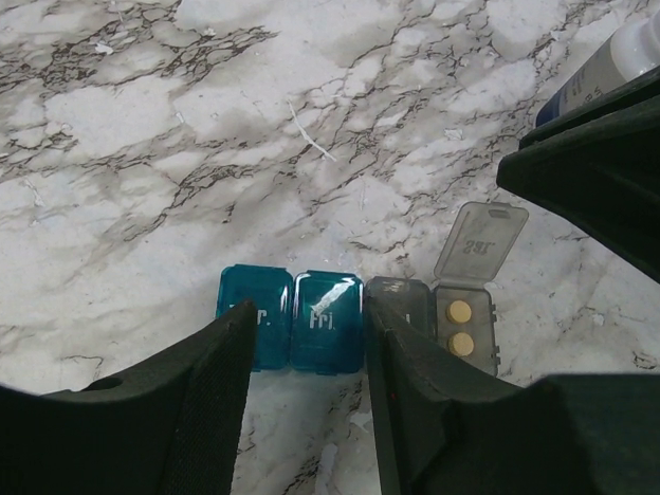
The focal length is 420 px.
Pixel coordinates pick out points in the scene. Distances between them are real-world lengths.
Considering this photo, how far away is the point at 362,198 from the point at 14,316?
15.8 cm

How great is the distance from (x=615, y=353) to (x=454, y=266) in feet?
0.344

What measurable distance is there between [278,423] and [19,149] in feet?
0.555

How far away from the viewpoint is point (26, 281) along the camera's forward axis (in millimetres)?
169

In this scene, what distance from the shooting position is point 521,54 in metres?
0.266

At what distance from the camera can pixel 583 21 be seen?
28.8cm

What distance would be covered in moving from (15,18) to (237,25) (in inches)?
4.37

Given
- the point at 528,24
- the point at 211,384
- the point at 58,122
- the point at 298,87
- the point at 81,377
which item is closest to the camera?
the point at 211,384

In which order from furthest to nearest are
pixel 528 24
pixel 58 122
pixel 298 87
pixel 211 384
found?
pixel 528 24 > pixel 298 87 > pixel 58 122 > pixel 211 384

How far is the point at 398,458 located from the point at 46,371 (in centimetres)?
14.4

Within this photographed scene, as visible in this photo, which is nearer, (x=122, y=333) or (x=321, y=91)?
(x=122, y=333)

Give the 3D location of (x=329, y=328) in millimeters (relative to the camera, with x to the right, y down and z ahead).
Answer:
(0, 31, 159)

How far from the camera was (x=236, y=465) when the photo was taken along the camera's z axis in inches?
6.22

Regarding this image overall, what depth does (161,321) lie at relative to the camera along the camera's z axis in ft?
0.565

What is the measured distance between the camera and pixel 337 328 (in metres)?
0.160

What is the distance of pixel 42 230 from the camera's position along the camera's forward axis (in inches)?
6.98

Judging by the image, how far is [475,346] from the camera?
168mm

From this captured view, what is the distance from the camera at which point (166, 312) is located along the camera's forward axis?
17.4 centimetres

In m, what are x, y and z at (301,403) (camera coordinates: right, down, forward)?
(-0.012, 0.064, 0.170)

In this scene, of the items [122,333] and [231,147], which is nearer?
[122,333]

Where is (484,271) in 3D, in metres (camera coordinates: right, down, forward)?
(0.065, 0.010, 0.174)

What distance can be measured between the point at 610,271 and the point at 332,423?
0.168 metres
